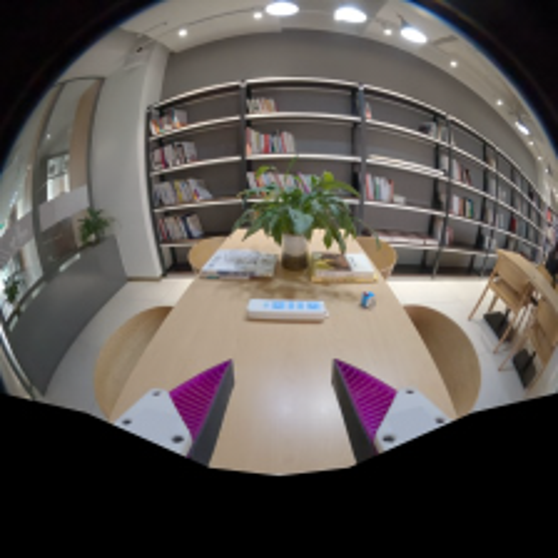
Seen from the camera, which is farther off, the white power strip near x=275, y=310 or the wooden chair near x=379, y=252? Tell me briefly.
The wooden chair is the farther one.
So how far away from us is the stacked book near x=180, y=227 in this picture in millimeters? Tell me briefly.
Roughly 2161 millimeters from the viewpoint.
